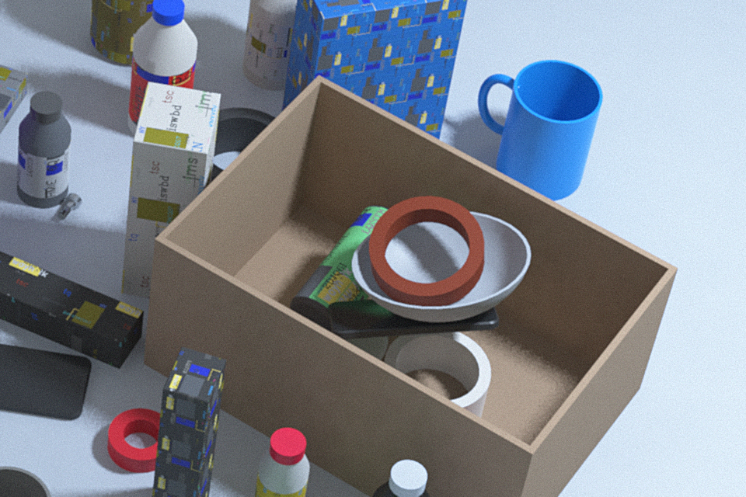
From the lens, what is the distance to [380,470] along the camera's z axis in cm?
226.9

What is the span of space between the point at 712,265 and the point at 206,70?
0.545 meters

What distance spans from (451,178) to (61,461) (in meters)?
0.436

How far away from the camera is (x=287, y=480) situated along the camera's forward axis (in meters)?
2.200

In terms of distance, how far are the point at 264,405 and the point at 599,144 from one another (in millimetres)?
521

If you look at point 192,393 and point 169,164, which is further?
point 169,164

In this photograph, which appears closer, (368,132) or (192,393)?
(192,393)

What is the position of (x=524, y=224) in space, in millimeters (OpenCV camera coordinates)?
(137, -21, 2366)

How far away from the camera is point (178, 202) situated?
232.3cm

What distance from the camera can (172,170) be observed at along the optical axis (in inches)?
90.33

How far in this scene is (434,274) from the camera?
2.341 m

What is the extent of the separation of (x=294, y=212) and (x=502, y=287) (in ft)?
0.959

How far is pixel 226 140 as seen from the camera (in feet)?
8.359

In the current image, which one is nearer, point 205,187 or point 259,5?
point 205,187

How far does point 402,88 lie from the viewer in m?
2.522

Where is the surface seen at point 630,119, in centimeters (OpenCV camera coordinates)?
(26.3, -13.1, 266.3)

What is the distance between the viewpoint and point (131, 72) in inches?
99.25
